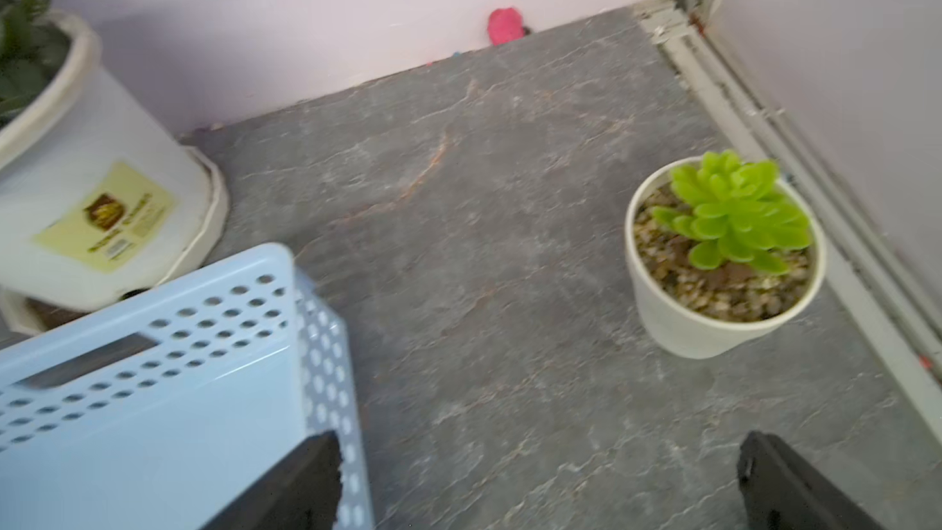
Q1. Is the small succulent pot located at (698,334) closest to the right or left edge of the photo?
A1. right

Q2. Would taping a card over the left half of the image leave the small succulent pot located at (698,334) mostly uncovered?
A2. yes

